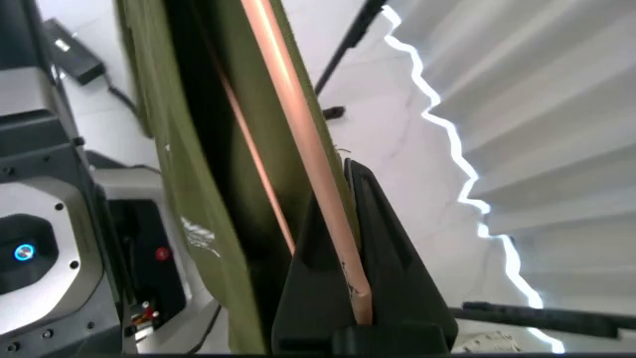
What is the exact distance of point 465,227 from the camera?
1378 mm

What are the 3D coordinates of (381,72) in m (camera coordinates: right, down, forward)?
(0.301, -0.489, 1.468)

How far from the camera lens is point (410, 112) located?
4.784ft

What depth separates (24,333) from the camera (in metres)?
0.29

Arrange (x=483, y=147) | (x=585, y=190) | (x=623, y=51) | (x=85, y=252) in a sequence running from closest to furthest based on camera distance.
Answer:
(x=85, y=252)
(x=623, y=51)
(x=585, y=190)
(x=483, y=147)

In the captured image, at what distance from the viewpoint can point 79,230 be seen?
31.8 cm

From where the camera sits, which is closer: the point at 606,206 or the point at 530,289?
the point at 606,206

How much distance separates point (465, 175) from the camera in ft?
4.78

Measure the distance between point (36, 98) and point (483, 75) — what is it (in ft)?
4.51

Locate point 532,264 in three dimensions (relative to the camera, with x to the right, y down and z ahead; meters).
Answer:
(0.911, 0.358, 1.330)

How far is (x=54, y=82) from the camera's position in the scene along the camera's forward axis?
35.1cm

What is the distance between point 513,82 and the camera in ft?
3.87

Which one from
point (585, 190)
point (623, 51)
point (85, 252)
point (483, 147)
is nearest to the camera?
point (85, 252)

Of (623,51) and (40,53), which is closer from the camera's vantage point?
(40,53)

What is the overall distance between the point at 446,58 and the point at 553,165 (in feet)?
2.01

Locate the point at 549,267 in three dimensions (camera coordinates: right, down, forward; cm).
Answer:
(93.2, 35.1, 126.0)

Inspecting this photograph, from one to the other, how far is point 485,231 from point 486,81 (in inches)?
25.15

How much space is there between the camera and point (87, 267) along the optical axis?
311mm

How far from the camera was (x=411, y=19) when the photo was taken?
57.18 inches

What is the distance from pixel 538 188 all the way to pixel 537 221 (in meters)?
0.13

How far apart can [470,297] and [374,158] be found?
2.247ft

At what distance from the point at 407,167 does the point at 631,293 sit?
0.84 metres

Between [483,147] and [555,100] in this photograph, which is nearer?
[555,100]
